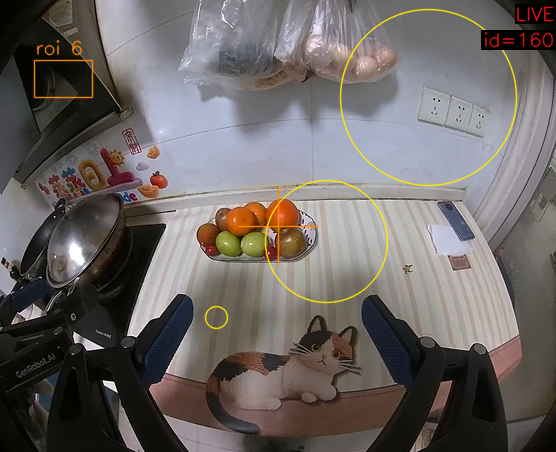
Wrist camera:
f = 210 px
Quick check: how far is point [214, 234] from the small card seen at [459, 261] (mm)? approx. 621 millimeters
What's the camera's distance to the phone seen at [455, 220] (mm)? approx. 478 millimeters
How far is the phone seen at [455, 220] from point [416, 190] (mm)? approx. 161 millimeters
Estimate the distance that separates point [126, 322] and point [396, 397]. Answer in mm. approx. 597 millimeters
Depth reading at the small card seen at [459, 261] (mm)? approx. 402 millimeters
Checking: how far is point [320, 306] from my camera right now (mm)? approx. 398 millimeters
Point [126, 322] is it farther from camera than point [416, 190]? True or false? false
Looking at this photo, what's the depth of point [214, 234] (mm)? approx. 473 millimeters
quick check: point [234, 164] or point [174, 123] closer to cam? point [174, 123]
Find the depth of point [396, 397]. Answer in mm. approx. 255 millimeters
